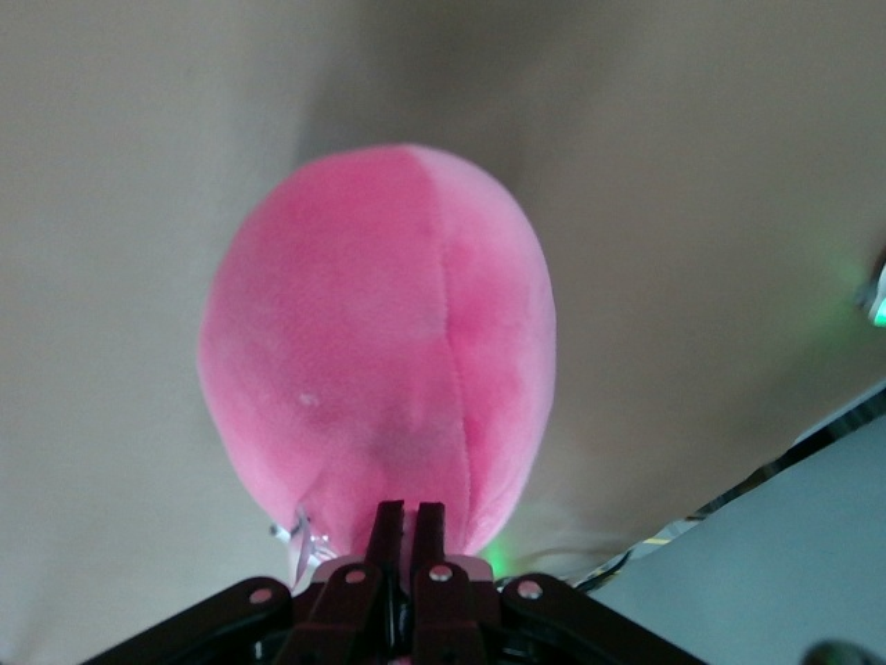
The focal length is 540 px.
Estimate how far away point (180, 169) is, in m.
0.401
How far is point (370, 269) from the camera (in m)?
0.196
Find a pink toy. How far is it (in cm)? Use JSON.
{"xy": [377, 363], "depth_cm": 19.1}
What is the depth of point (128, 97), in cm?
35.9
